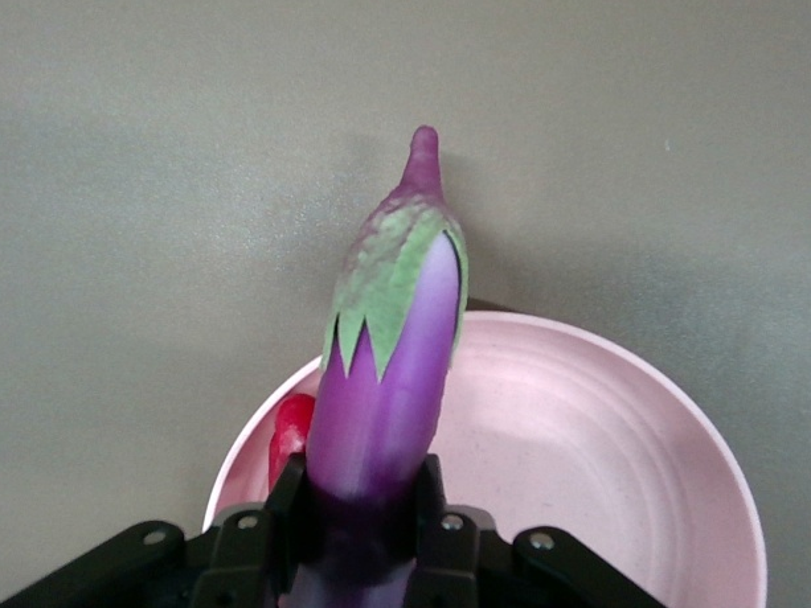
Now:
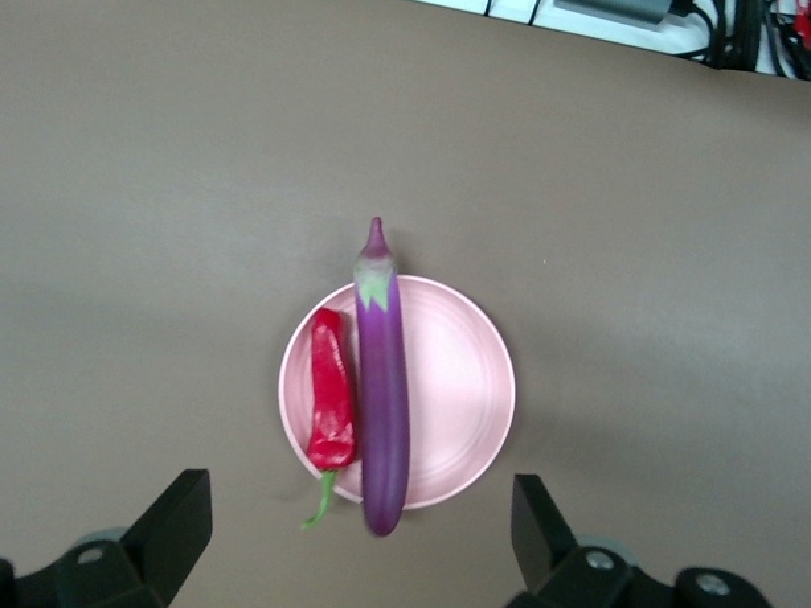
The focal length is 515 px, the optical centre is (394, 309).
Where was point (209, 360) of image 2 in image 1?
[57, 476]
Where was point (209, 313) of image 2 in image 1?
[52, 377]
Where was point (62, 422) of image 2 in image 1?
out of view
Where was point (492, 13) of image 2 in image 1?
out of view
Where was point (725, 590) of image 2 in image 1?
on the gripper
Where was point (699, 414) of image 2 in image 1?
out of view
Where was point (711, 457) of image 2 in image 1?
out of view
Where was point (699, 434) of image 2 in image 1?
out of view
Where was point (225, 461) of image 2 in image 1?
out of view
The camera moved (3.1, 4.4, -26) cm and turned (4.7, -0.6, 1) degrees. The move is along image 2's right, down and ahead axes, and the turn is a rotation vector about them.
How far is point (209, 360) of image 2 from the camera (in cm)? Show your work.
Match in image 1: (57, 476)
Lens distortion: small
Without the rotation = (57, 476) rotated by (-4.7, 0.6, -1) degrees = (58, 529)
Disparity in y = 529 - 360 = 169 px
Pixels from centre = 529 - 309 = 220 px
Depth = (focal length · move down - pixels from centre · move ahead) / disparity = (515 · 4.4 - 220 · (-26)) / 169 = (2266 - (-5720)) / 169 = 7986 / 169 = 47.3 cm
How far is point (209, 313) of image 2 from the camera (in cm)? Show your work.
Match in image 1: (52, 377)
Lens distortion: small
Without the rotation = (52, 377) rotated by (-4.7, 0.6, -1) degrees = (56, 426)
Disparity in x = 56 - 209 = -153 px
Pixels from centre = 56 - 394 = -338 px
Depth = (focal length · move right - pixels from centre · move ahead) / disparity = (515 · 3.1 - (-338) · (-26)) / (-153) = (1596.5 - 8788) / (-153) = -7191.5 / (-153) = 47.0 cm
